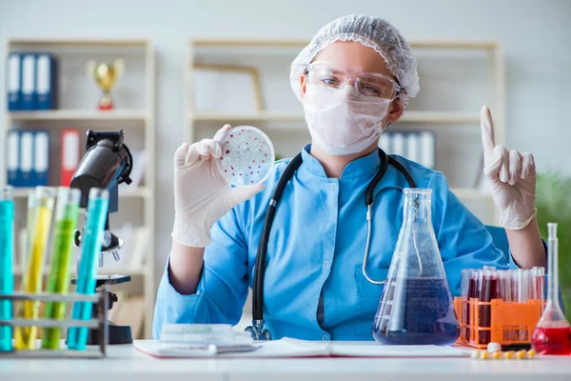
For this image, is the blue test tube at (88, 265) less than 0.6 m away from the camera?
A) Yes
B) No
B

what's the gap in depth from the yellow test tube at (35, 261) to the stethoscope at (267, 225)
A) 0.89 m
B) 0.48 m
B

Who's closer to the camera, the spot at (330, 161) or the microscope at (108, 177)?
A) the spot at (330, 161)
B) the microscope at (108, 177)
B

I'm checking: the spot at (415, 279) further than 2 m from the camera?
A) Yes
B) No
B

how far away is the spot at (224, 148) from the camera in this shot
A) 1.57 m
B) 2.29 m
A

